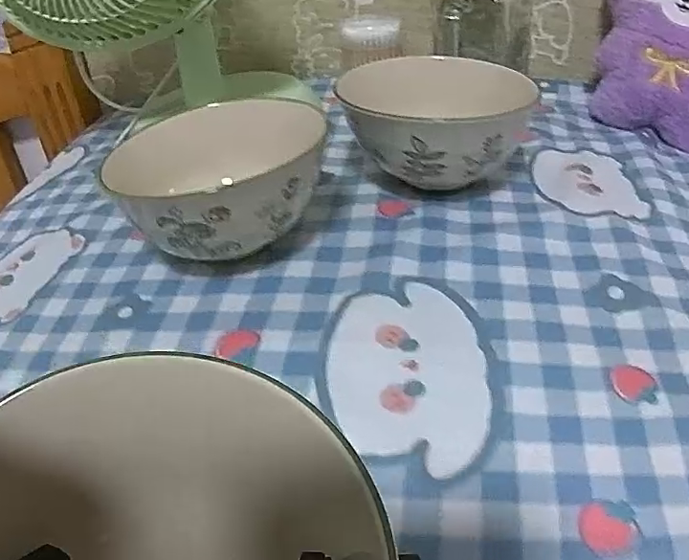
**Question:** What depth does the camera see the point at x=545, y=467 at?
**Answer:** 8.2 inches

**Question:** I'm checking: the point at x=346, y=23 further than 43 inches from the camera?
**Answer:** No

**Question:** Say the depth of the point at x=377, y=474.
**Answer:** 8.4 inches

